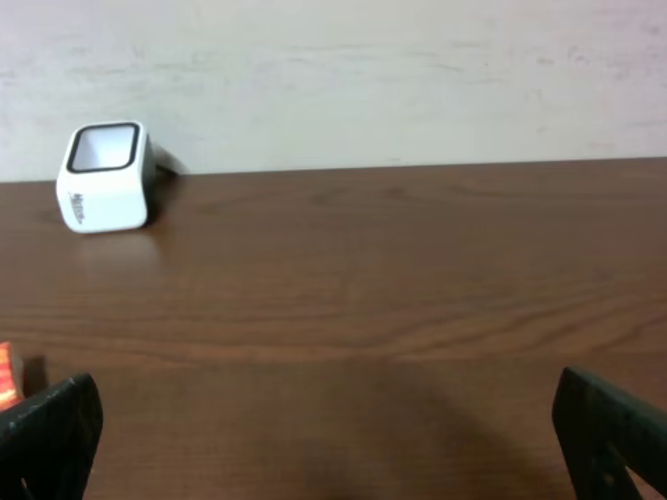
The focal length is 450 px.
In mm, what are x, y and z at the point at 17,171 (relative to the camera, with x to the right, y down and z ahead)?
(-436, -108, 604)

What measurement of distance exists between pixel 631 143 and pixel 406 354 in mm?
503

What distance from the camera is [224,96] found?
0.561 metres

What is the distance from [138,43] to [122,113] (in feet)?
0.295

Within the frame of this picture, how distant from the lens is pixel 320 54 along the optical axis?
0.540 metres

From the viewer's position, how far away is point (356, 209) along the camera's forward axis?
1.698 feet

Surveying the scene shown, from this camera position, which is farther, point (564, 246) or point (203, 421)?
point (564, 246)

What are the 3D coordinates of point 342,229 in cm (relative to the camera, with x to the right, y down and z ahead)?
(0.9, -2.1, 47.8)

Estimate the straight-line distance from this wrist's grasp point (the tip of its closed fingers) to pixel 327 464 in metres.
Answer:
0.183

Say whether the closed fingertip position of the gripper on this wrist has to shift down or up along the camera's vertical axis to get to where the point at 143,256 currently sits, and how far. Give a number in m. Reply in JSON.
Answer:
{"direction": "up", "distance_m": 0.028}

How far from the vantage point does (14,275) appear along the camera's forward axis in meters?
0.420

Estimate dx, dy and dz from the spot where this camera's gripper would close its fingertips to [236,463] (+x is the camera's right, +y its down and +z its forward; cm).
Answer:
(-5.3, 8.8, 16.2)

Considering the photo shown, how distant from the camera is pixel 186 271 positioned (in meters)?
0.420

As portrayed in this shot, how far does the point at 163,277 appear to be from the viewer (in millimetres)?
413

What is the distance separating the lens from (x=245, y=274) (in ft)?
1.357

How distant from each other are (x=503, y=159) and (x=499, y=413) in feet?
1.394

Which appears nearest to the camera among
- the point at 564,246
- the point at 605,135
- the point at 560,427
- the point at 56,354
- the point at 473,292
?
the point at 560,427

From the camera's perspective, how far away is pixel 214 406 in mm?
291

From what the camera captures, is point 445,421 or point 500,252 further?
point 500,252

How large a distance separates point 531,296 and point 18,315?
0.431 meters

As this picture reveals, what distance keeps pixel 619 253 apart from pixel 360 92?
338 mm

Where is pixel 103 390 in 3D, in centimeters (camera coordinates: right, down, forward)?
(-15.7, 9.6, 30.2)

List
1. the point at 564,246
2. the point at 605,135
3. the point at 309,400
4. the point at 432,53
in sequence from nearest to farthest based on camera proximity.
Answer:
1. the point at 309,400
2. the point at 564,246
3. the point at 432,53
4. the point at 605,135

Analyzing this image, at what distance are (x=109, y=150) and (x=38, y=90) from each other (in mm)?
159

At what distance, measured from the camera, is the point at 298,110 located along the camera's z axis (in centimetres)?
57.4

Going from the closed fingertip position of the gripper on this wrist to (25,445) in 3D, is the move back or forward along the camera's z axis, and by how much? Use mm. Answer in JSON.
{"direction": "back", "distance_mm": 25}

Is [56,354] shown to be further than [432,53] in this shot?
No
